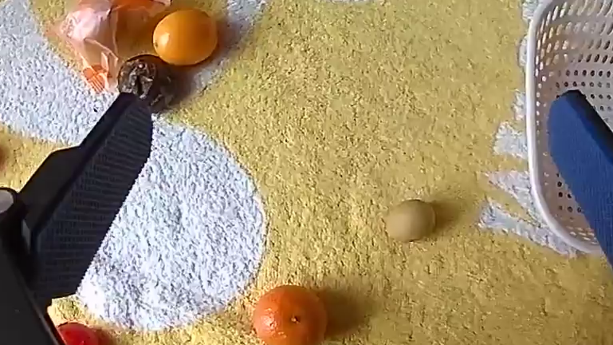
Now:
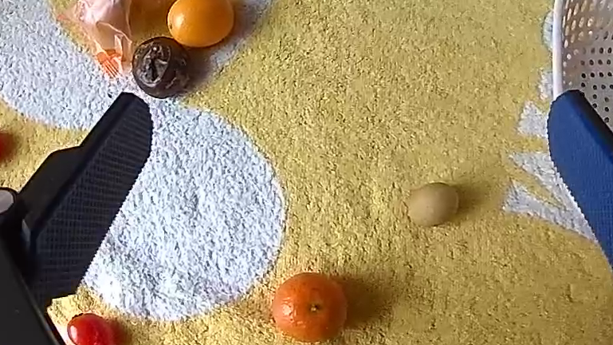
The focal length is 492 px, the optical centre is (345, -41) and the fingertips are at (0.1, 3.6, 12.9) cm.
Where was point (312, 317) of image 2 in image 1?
[293, 328]
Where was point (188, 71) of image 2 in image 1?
[172, 88]
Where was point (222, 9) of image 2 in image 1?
[206, 28]
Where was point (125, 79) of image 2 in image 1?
[111, 95]
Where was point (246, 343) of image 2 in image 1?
out of view
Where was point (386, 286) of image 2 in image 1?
[364, 299]
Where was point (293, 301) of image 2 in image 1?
[274, 313]
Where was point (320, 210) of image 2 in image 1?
[299, 225]
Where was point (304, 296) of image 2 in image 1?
[285, 307]
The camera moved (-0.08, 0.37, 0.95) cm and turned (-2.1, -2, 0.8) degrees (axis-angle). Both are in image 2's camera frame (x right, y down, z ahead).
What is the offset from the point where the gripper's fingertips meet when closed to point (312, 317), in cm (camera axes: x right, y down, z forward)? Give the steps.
Same point in image 1: (293, 328)
Lens distortion: too large to triangulate
Depth ≈ 19.9 cm
Right of the camera ≈ -1.6 cm
Down from the camera ≈ 18.0 cm
From the fingertips = (right, down, depth) - fingertips = (-1.6, 18.0, 19.9) - (0.1, 3.6, 12.9) = (-1.7, 14.4, 7.0) cm
Would the fingertips close on that exact spot? no
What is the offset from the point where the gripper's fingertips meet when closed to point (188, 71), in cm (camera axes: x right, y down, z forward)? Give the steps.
Same point in image 1: (172, 88)
Lens distortion: too large to triangulate
Depth ≈ 30.5 cm
Right of the camera ≈ -10.3 cm
Down from the camera ≈ 7.3 cm
From the fingertips = (right, down, depth) - fingertips = (-10.3, 7.3, 30.5) - (0.1, 3.6, 12.9) = (-10.4, 3.7, 17.6) cm
Would the fingertips close on that exact spot? no
